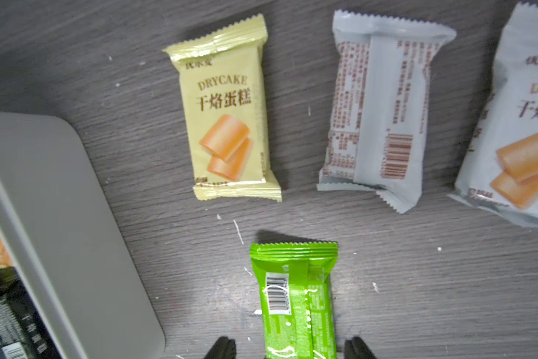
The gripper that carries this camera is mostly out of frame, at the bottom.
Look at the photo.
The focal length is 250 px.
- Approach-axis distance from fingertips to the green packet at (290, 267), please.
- The fingertips would draw level with the green packet at (290, 267) after a forward move of 0.059 m.
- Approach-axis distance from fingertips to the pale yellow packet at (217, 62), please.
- The fingertips would draw level with the pale yellow packet at (217, 62) after a forward move of 0.083 m.
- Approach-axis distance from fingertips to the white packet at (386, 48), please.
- The fingertips would draw level with the white packet at (386, 48) after a forward move of 0.069 m.
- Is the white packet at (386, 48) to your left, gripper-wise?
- No.
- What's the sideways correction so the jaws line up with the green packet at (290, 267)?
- The off-center distance of the green packet at (290, 267) from the gripper centerline is 0.005 m left.
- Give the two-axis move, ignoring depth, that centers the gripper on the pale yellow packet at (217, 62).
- Before approaching the pale yellow packet at (217, 62), the arm must first move 0.043 m left and 0.092 m up.
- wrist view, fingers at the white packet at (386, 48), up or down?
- Seen from the hand camera, aiming at the white packet at (386, 48) calls for a shift up.
